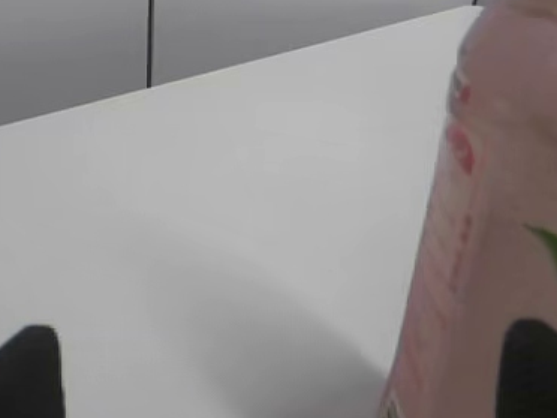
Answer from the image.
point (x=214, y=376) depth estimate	298mm
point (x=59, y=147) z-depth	448mm
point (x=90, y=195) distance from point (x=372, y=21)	468mm
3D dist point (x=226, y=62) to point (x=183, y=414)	461mm
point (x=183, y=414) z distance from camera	280mm
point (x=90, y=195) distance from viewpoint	404mm
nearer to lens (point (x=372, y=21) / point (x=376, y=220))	point (x=376, y=220)
